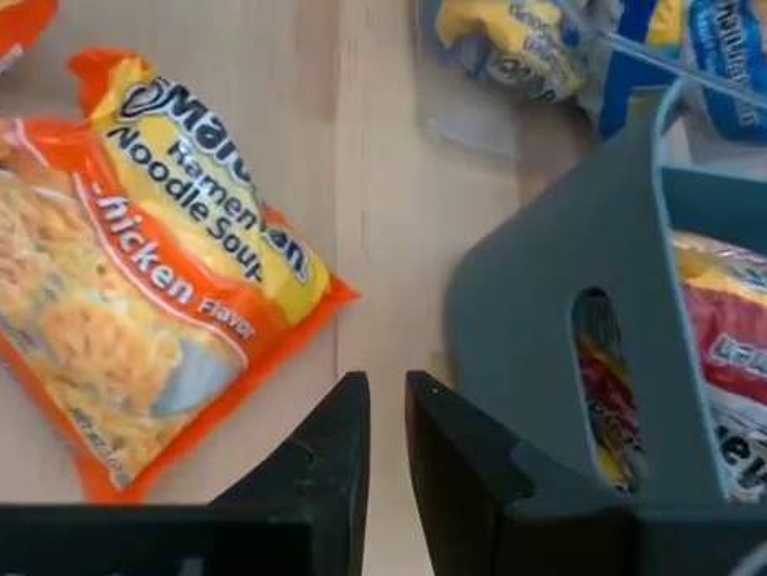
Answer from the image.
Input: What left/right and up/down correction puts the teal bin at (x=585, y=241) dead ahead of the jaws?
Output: 0.068 metres right and 0.013 metres up.
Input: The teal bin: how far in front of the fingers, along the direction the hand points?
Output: 0.073 metres or so.
